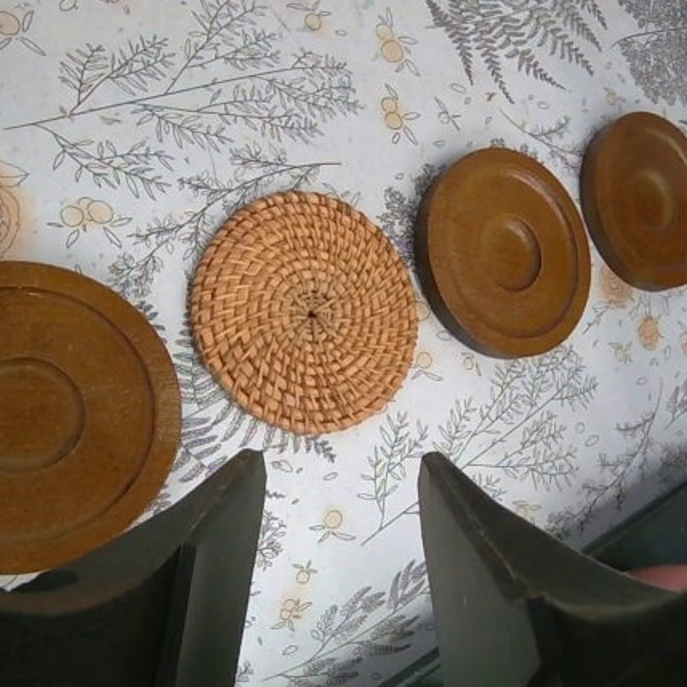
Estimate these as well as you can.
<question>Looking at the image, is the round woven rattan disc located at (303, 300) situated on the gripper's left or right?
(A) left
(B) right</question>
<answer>A</answer>
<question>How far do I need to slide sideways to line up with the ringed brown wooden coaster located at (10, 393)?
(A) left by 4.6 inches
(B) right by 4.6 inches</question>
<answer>A</answer>
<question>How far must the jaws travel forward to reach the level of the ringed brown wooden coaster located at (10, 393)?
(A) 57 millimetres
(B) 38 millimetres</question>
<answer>A</answer>
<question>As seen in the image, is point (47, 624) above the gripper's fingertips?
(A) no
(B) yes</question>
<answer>A</answer>
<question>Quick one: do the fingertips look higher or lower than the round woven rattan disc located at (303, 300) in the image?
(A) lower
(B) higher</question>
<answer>A</answer>
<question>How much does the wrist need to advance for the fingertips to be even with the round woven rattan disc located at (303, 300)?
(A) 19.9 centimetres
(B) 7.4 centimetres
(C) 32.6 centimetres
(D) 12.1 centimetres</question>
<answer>D</answer>
